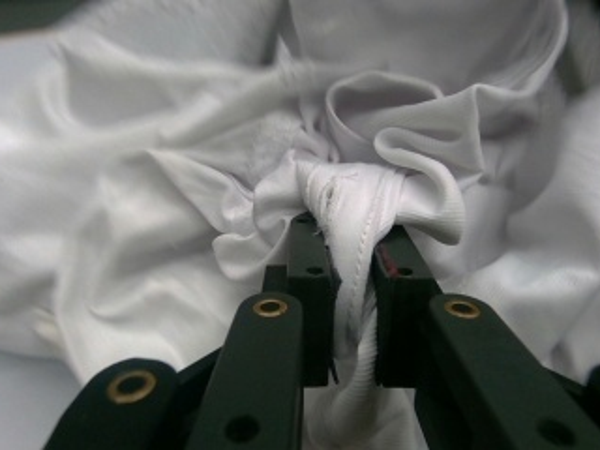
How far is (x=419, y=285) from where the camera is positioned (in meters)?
0.075

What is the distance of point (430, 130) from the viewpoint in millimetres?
111

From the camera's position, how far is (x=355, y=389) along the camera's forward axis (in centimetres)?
8.1

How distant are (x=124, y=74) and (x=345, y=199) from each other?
123mm

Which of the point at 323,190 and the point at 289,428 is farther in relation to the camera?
the point at 323,190

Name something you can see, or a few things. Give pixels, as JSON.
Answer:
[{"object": "garment", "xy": [186, 188]}]

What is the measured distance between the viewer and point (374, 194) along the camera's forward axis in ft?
0.318

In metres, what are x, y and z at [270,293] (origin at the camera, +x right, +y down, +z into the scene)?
(-0.005, 0.012, 0.074)

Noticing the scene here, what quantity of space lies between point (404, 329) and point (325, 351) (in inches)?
0.62

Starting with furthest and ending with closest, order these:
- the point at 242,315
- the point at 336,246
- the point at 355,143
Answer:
the point at 355,143 > the point at 336,246 > the point at 242,315

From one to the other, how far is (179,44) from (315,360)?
14.7 cm

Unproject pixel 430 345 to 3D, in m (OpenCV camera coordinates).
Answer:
(0.022, 0.021, 0.070)

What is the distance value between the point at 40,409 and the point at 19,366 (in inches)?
0.85

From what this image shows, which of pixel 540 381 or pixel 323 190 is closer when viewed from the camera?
pixel 540 381

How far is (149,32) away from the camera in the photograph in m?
0.172

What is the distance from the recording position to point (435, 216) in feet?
0.314

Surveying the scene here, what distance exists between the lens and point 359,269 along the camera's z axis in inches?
3.44

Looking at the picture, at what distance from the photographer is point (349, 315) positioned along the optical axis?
0.085 meters
